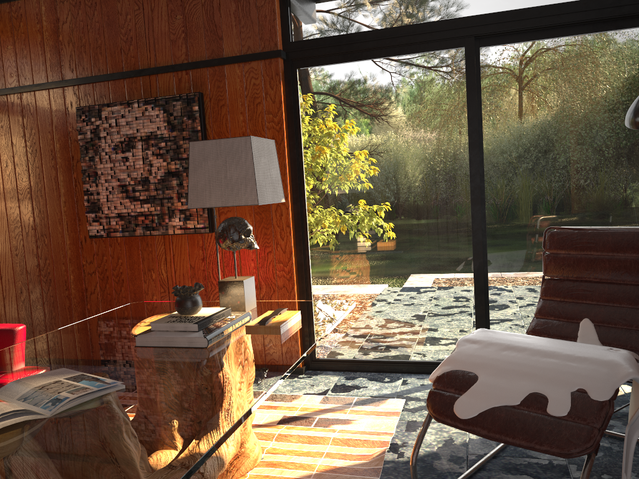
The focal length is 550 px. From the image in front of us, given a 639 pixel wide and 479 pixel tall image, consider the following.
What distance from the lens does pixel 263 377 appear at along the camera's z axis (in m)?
1.52

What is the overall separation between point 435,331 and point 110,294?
2.18 metres

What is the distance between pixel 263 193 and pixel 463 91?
4.85ft

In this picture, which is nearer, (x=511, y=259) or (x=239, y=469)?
(x=239, y=469)

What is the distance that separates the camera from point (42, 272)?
392 centimetres

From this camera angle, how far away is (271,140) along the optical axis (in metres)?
2.41

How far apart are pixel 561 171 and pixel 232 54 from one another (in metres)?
2.03

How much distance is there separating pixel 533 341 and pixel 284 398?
1538 millimetres

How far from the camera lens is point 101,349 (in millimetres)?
1917

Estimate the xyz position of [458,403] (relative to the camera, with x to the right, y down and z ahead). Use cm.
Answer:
(47, 55, 185)

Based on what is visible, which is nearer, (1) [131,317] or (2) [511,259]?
(1) [131,317]

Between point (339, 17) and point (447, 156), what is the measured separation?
103cm

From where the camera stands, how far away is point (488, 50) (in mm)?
3079

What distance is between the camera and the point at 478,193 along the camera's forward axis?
123 inches

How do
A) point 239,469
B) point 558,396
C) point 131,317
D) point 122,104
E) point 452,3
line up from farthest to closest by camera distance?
point 122,104
point 452,3
point 131,317
point 239,469
point 558,396

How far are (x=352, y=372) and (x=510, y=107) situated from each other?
1.81m

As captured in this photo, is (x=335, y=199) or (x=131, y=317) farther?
(x=335, y=199)

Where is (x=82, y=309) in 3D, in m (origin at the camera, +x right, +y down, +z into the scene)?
(-1.66, 0.49, 3.86)

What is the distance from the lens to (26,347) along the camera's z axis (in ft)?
6.59

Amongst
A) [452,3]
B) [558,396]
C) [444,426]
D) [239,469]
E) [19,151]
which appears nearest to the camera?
[558,396]

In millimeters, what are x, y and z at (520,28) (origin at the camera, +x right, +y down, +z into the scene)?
(1079, -1132, 2967)

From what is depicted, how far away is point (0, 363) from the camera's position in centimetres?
182

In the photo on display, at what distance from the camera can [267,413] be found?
2859 mm
